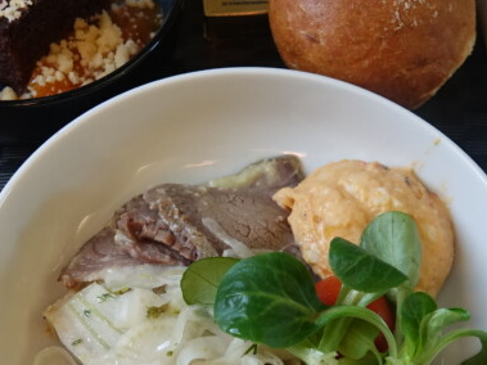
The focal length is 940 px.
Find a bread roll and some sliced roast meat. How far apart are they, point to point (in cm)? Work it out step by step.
Bread roll: at (375, 1), depth ≈ 30.3 cm
Sliced roast meat: at (192, 221), depth ≈ 29.8 cm
Offset in the image plane ≈ 9.2 cm
Depth offset = 30.3 − 29.8 = 0.5 cm
Straight-line distance = √(offset in the image plane² + depth offset²) = √(9.2² + 0.5²) = 9.2 cm
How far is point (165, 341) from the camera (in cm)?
27.3
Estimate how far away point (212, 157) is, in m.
0.322
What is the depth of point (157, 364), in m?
0.271
